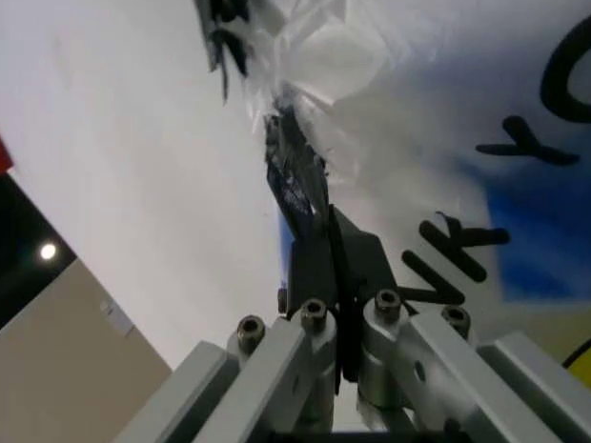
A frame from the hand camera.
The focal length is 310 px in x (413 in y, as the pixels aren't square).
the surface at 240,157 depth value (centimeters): 28.7
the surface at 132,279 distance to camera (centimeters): 66.2
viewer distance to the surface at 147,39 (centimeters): 29.3
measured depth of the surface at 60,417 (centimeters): 156.2
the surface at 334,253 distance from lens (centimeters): 12.3
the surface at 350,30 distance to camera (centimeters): 17.2
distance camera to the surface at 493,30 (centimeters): 13.1
